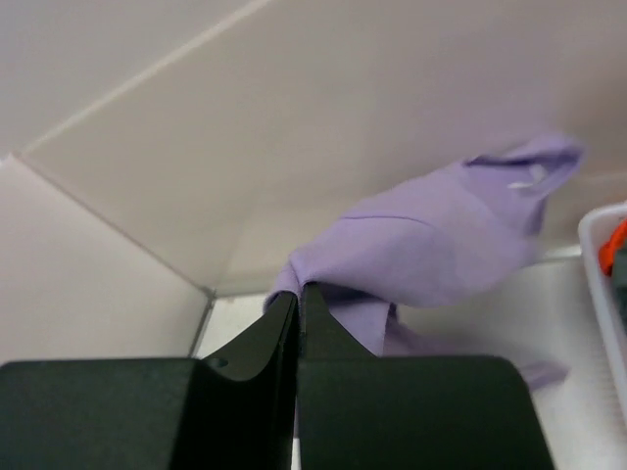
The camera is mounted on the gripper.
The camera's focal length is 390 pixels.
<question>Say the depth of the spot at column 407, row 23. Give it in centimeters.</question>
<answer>Approximately 39.6 cm.</answer>
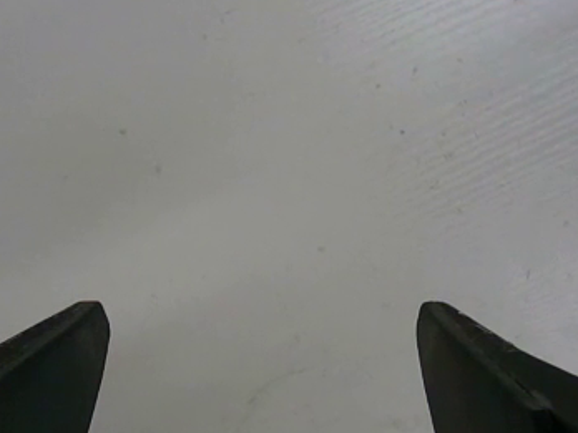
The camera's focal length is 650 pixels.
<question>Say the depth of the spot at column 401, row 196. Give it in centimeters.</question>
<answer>Approximately 30.7 cm.</answer>
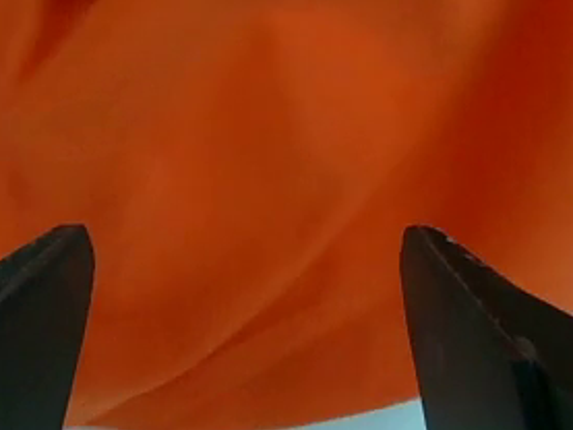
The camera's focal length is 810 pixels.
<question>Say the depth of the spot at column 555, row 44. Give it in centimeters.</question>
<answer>Approximately 24.9 cm.</answer>
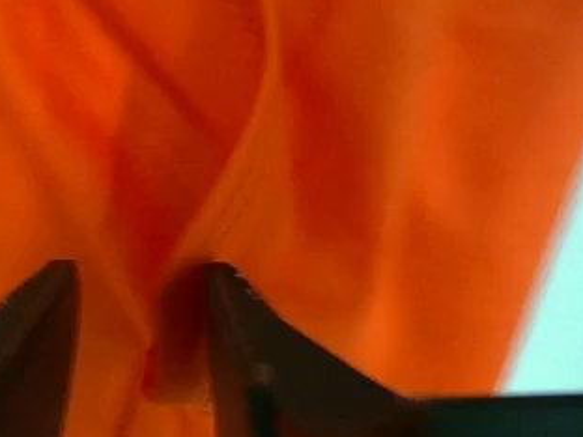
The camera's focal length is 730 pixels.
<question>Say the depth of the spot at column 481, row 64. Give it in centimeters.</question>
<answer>Approximately 18.0 cm.</answer>
